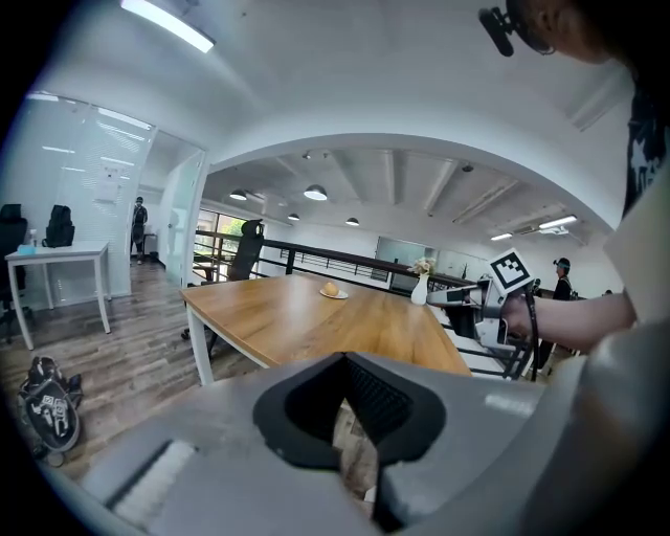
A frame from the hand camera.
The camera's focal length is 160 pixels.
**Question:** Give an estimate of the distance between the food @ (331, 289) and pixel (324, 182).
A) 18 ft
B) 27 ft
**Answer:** A) 18 ft

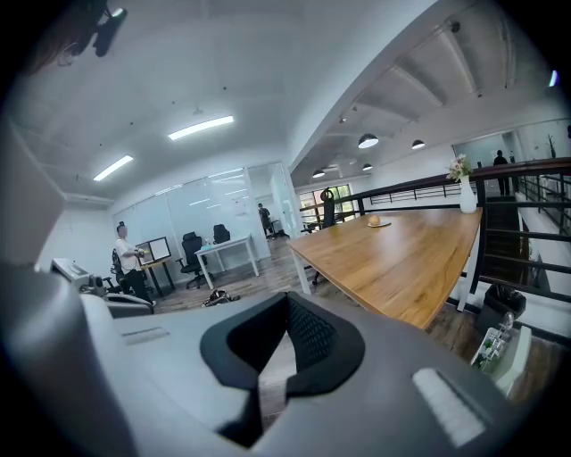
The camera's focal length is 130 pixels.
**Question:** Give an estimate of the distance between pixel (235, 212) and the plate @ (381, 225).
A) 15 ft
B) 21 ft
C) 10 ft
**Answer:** C) 10 ft

